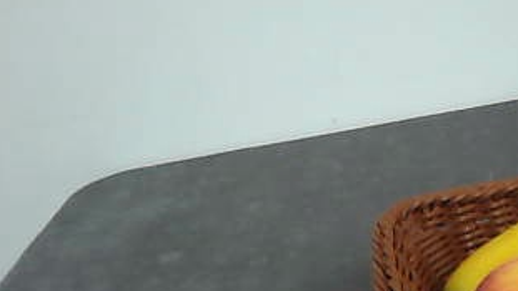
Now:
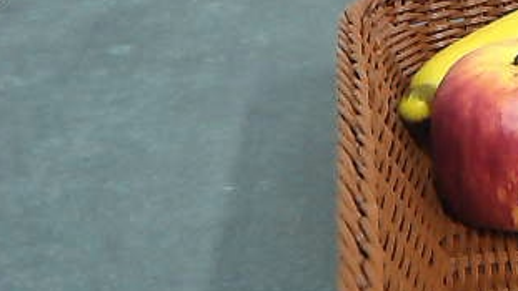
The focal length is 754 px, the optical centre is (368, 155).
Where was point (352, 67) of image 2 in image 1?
[387, 282]
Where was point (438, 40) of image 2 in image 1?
[468, 240]
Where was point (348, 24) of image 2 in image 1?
[382, 236]
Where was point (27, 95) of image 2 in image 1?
out of view
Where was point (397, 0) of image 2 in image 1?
[425, 207]
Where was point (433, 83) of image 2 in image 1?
out of view
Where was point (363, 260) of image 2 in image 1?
out of view
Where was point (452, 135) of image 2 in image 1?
out of view
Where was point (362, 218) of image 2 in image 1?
out of view
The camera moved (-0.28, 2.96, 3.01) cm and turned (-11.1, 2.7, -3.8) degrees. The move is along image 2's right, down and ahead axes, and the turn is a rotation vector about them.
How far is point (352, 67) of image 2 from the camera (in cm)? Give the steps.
Match in image 1: (387, 282)
Lens distortion: small
Corrected for the turn = (387, 282) rotated by (11.1, -2.7, 3.8) degrees = (348, 135)
Disparity in y = 135 - 67 = 68 px
Pixels from centre = 135 - 155 = -20 px
Depth = (focal length × move down - pixels from centre × move ahead) / disparity = (754 × 2.96 - (-20) × 3.01) / 68 = (2231.84 - (-60.2)) / 68 = 2292.04 / 68 = 33.7 cm
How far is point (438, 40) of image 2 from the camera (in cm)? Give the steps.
Match in image 1: (468, 240)
Lens distortion: small
Corrected for the turn = (468, 240) rotated by (11.1, -2.7, 3.8) degrees = (431, 99)
Disparity in y = 99 - 40 = 59 px
Pixels from centre = 99 - 155 = -56 px
Depth = (focal length × move down - pixels from centre × move ahead) / disparity = (754 × 2.96 - (-56) × 3.01) / 59 = (2231.84 - (-168.56)) / 59 = 2400.4 / 59 = 40.7 cm
